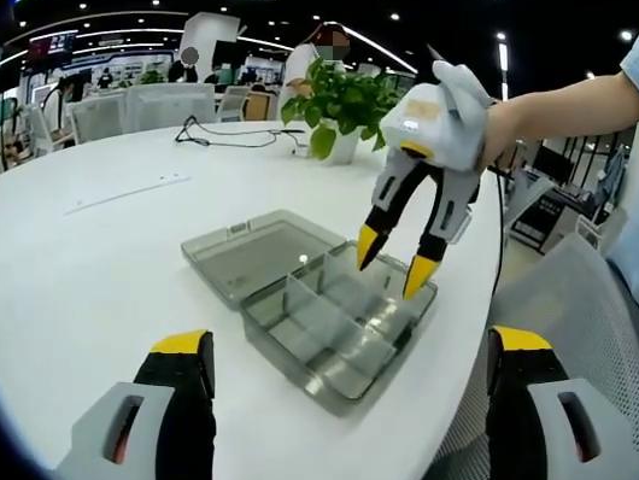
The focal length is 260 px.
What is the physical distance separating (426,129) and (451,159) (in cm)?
3.1

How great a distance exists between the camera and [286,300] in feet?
0.767

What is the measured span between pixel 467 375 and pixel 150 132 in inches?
45.00

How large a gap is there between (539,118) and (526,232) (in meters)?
3.070

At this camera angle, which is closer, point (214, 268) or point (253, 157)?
point (214, 268)

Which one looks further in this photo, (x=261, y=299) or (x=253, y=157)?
(x=253, y=157)

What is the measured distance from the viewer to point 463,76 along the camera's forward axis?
0.116 m

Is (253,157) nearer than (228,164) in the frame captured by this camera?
No

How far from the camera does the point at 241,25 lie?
12.714ft

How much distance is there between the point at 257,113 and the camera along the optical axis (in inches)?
149.66

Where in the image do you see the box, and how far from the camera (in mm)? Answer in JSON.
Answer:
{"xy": [273, 317], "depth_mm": 230}

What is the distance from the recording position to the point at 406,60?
4311 mm

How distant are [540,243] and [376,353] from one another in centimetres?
319.7

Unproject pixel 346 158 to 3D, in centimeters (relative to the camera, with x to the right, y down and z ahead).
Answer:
(7.7, -23.9, 71.8)

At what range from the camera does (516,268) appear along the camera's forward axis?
1.847 meters

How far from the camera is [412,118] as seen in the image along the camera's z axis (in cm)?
14.5

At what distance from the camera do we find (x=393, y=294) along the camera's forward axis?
0.276 metres

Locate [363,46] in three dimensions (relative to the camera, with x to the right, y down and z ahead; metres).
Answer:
(0.838, -4.185, 4.296)
